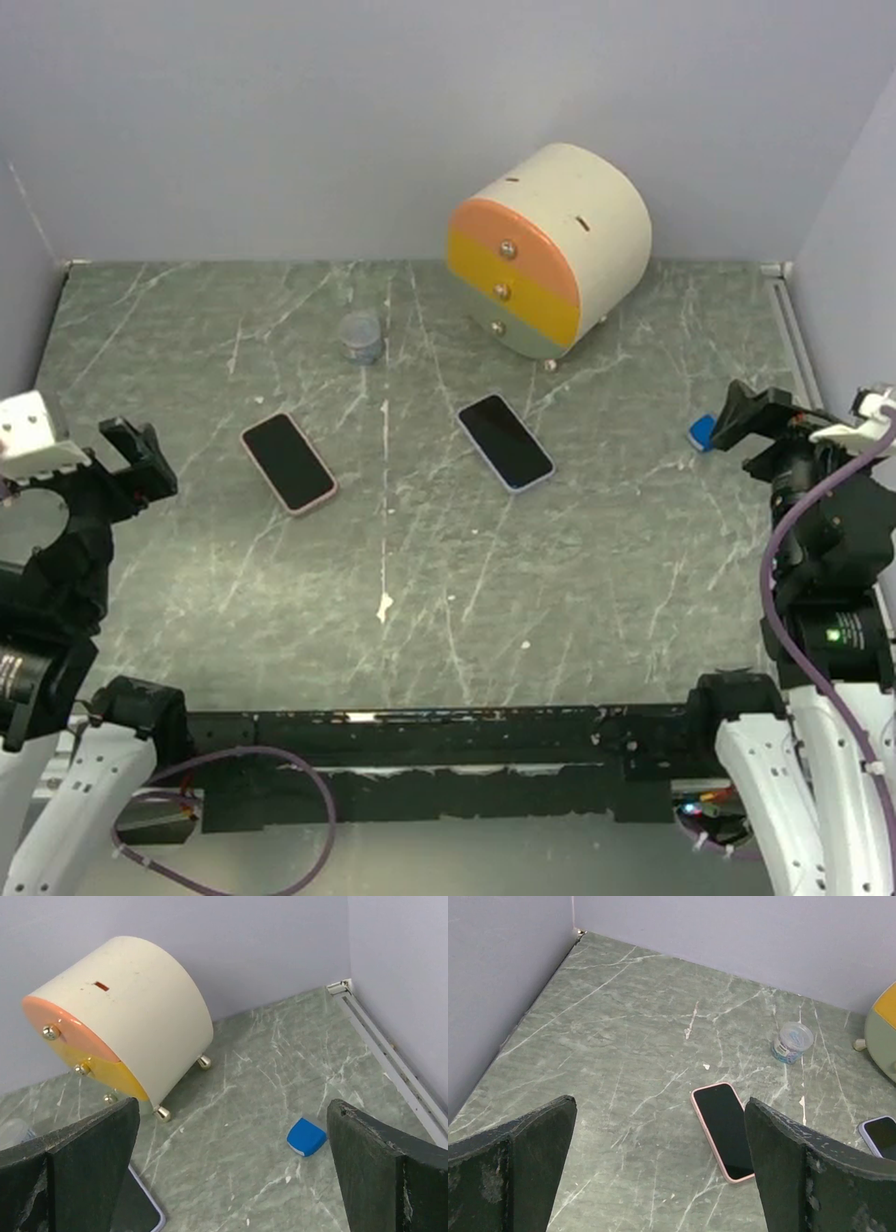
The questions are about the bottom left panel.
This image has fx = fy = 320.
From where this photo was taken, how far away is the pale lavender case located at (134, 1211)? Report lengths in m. 0.454m
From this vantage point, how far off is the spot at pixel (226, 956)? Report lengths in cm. 61.7cm
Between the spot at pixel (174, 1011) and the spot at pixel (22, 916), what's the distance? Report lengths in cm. 29.8cm
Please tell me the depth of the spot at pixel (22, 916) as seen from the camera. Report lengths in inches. 20.8in
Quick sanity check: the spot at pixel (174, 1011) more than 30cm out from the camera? yep
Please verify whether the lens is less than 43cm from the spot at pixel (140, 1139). nope
